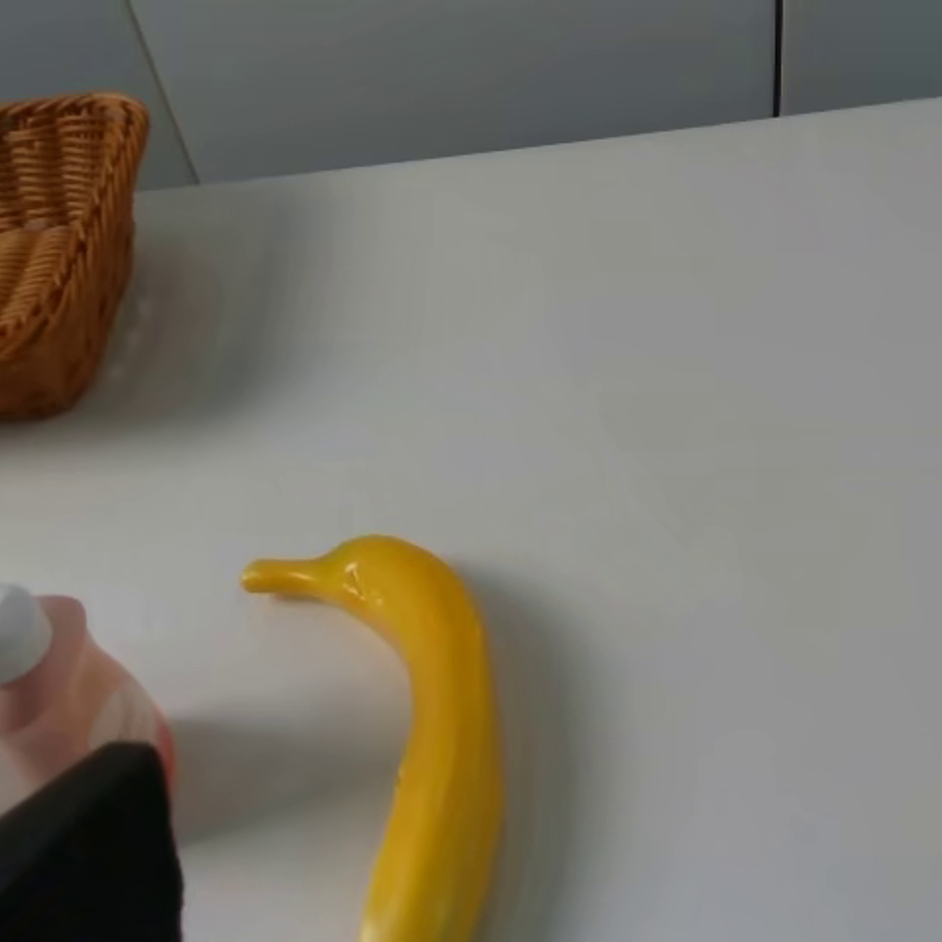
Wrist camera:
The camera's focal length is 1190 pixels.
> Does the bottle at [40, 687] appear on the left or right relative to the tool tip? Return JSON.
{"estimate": "left"}
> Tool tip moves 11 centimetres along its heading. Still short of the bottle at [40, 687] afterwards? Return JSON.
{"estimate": true}
